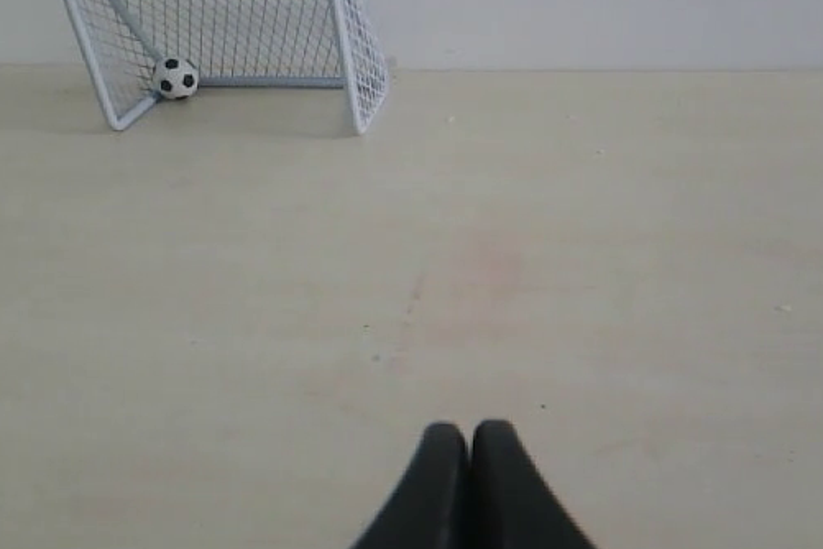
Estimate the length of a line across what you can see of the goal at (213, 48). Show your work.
Real span ~ 21.3 cm
Endpoints: (82, 53), (376, 42)
Span in the image = sqrt((376 - 82)**2 + (53 - 42)**2) = 294 px
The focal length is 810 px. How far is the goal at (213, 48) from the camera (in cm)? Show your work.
Depth = focal length * real span / span in the image = 810 * 21.3 / 294 = 58.7 cm
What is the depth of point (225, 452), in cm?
35.7
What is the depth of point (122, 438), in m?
0.368
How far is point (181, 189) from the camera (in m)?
0.548
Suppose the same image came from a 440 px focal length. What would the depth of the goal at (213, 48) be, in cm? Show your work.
Depth = focal length * real span / span in the image = 440 * 21.3 / 294 = 31.9 cm
